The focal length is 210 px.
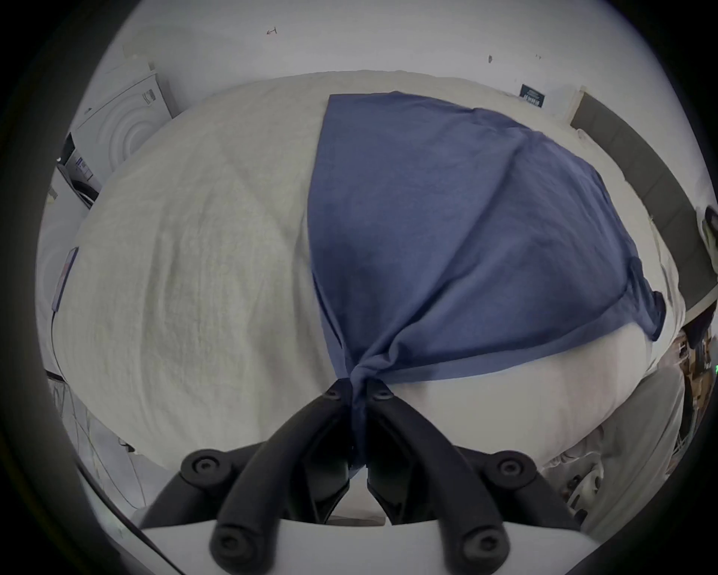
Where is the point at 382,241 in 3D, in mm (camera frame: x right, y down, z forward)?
(17, -35, 156)

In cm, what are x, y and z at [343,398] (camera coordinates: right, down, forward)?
(-0.7, 4.9, 8.7)

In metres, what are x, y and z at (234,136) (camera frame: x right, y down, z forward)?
(-0.201, -0.245, 0.245)

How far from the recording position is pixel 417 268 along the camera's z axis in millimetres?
147

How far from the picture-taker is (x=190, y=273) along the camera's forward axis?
14.8 cm

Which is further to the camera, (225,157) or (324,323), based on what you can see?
(225,157)

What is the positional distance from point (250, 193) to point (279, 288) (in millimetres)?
117

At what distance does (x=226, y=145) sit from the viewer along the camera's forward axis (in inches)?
9.23

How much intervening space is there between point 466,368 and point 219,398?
172mm

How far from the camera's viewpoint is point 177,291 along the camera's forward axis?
0.141 m

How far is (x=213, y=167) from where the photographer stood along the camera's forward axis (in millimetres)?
210

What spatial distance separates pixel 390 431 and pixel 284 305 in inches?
4.10

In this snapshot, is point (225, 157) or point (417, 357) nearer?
point (417, 357)

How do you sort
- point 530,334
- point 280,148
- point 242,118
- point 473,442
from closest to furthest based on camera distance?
point 473,442 → point 530,334 → point 280,148 → point 242,118

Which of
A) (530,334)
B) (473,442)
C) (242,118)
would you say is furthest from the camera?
(242,118)

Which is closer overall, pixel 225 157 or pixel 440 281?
pixel 440 281

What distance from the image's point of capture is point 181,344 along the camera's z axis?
124mm

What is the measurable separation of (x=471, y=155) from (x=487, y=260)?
16.4cm

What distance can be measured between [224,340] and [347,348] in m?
0.089

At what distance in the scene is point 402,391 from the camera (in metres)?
0.124

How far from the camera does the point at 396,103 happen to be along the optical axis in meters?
0.272

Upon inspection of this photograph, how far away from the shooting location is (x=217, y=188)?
0.623 feet

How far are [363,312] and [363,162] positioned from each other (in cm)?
16.0
